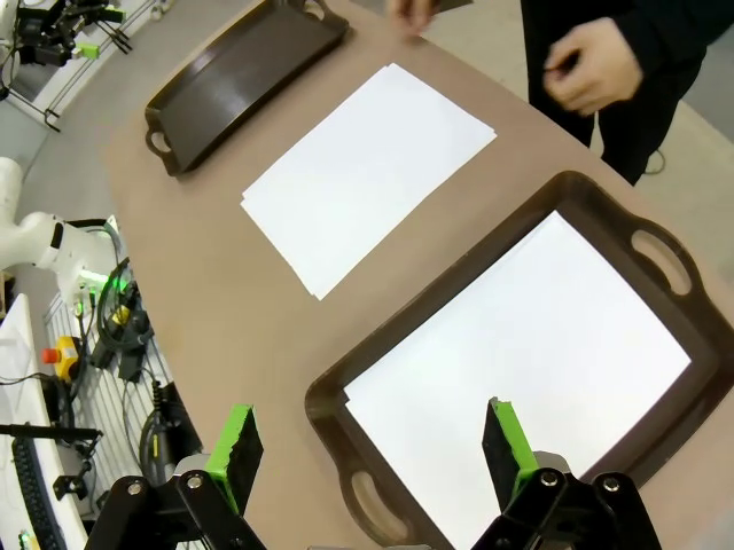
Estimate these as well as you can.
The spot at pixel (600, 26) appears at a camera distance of 314 mm.
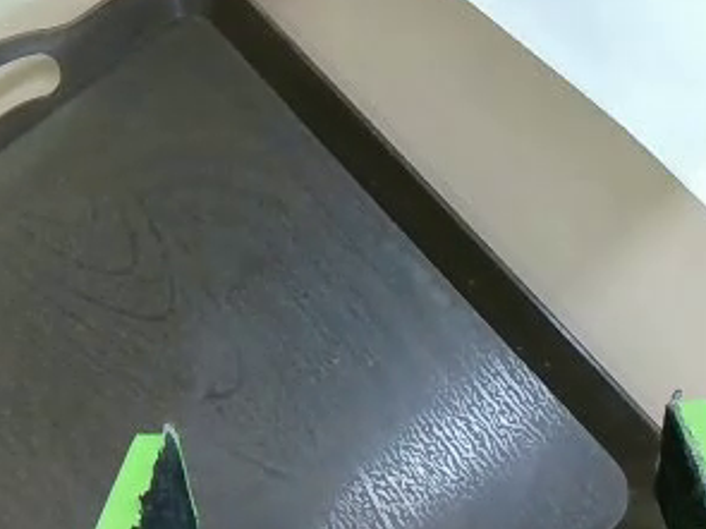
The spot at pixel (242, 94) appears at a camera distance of 448 mm.
